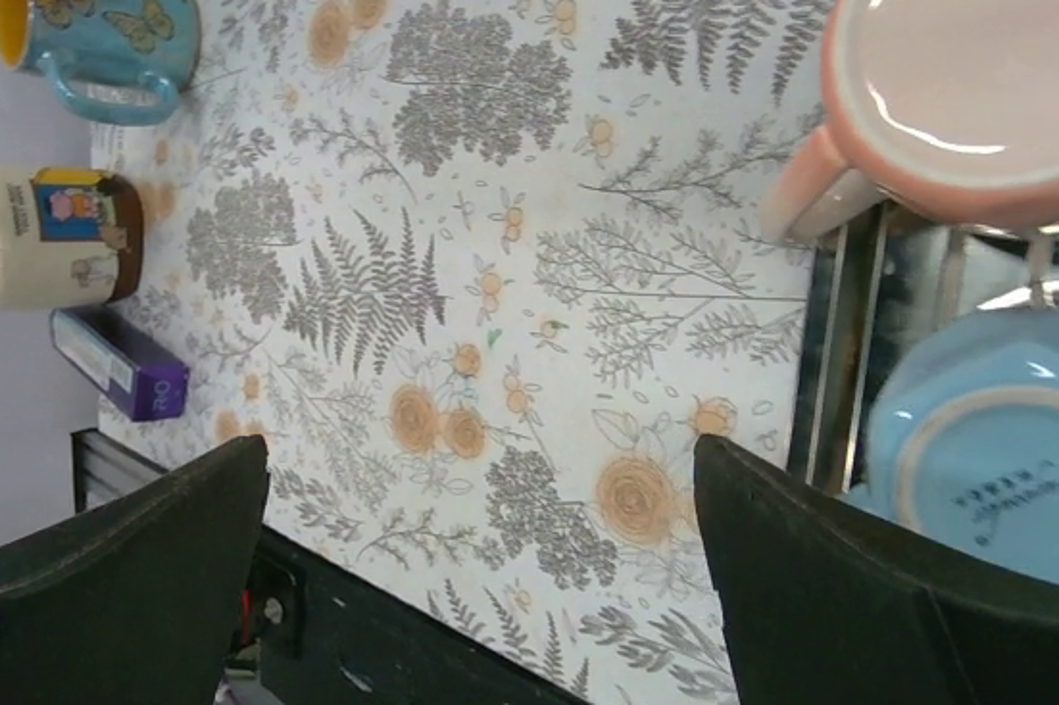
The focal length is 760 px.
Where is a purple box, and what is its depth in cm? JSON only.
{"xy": [145, 381], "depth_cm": 59.1}
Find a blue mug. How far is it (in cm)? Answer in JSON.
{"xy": [981, 450], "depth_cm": 15.0}
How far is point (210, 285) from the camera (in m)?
0.577
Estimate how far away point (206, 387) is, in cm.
59.6
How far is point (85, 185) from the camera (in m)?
0.619
